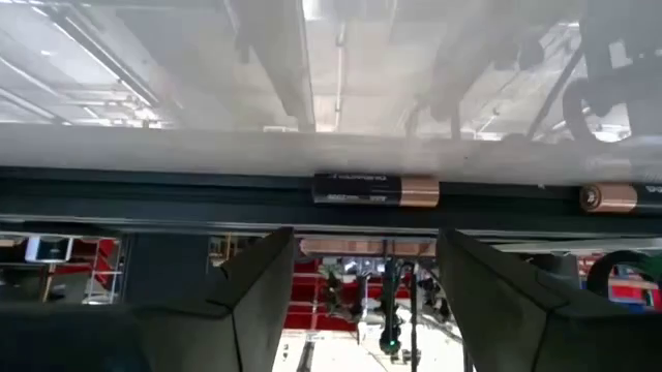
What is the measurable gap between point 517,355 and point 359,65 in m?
0.066

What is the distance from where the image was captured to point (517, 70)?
60mm

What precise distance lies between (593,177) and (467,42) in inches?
3.85

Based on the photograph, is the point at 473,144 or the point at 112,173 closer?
the point at 473,144

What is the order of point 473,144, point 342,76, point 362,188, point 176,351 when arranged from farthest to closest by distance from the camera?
1. point 362,188
2. point 473,144
3. point 342,76
4. point 176,351

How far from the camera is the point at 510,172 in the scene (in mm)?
117

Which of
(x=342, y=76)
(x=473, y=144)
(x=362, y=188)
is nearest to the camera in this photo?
(x=342, y=76)

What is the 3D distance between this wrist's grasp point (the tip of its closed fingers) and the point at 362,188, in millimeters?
22

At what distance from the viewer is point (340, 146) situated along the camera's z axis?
0.328ft

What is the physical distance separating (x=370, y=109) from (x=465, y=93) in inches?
0.81

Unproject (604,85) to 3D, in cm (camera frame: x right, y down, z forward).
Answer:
(5.2, -2.0, 6.4)

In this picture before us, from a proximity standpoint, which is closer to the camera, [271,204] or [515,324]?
[515,324]

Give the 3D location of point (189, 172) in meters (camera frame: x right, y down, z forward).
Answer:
(-0.058, -0.007, 0.135)

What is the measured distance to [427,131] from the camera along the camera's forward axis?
87 mm

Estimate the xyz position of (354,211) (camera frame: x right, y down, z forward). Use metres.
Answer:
(0.008, 0.008, 0.129)

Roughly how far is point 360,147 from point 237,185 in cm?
5.9

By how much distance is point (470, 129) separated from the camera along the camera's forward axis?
86mm

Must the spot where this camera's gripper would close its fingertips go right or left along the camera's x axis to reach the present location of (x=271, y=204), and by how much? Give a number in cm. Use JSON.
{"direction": "left", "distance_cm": 3.4}

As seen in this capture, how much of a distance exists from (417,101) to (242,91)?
38mm

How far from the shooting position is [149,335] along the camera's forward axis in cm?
3.6

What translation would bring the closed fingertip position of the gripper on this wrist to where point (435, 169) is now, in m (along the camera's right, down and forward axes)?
(0.026, -0.026, 0.009)

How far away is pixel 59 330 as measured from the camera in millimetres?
35

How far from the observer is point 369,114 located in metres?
0.080

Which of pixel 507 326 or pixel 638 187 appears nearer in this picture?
pixel 507 326

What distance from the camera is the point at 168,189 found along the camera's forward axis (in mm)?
136

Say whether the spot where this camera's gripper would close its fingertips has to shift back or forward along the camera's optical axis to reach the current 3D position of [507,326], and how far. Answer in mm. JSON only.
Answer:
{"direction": "back", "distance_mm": 38}

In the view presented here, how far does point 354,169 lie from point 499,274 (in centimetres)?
6.1
